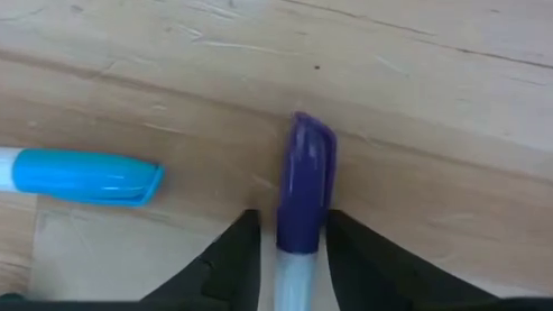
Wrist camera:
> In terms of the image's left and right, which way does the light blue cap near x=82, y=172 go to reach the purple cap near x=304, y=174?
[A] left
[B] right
B
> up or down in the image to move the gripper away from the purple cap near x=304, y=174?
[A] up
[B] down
B
